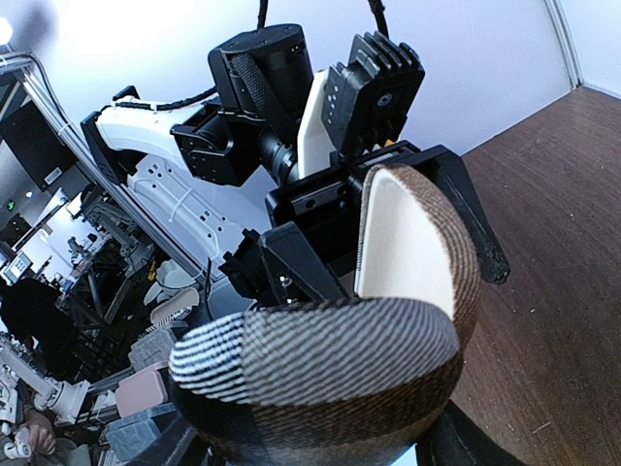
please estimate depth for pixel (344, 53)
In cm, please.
53.5 centimeters.
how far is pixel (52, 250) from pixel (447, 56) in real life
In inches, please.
151.8 inches.
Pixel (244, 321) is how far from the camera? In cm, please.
5.0 centimeters.
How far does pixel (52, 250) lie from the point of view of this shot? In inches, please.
109.2 inches.
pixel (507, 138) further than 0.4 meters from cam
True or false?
True.
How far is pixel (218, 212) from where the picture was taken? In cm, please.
47.8 centimeters.
